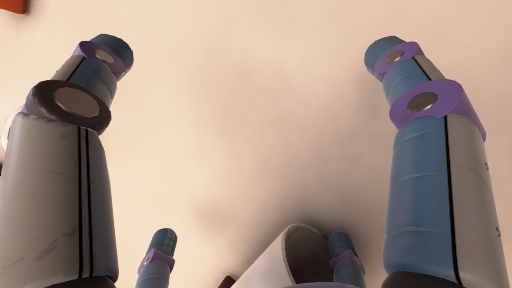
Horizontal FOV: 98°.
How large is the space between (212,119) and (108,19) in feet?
0.583

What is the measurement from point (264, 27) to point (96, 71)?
161mm

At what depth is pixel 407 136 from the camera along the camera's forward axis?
71 millimetres

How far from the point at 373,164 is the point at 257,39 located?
0.515 ft

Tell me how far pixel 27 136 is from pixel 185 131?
196mm

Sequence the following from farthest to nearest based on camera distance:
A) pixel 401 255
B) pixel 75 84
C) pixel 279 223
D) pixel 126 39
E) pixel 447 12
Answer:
1. pixel 126 39
2. pixel 279 223
3. pixel 447 12
4. pixel 75 84
5. pixel 401 255

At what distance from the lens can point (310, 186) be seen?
0.719 feet

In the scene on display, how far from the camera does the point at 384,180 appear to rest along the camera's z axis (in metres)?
0.198

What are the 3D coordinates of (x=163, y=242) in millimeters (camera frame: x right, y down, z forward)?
(-78, 83, 189)

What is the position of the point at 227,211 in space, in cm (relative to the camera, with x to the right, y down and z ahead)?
(-3.2, 7.6, 25.3)

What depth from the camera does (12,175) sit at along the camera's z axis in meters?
0.054

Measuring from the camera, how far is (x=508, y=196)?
0.172 meters

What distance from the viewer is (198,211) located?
0.872ft

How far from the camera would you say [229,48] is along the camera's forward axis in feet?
0.737

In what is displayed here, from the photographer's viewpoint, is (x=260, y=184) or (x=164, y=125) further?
(x=164, y=125)

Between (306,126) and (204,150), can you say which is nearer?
(306,126)

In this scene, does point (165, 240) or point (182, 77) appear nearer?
point (165, 240)

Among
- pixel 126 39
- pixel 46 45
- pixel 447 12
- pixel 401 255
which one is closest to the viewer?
pixel 401 255

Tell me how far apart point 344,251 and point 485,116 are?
14.9 centimetres

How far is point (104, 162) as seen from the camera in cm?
6.9

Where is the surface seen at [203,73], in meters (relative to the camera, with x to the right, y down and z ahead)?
(-0.056, -0.075, 0.238)

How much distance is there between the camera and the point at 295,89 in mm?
210

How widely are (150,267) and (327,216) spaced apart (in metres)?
0.157
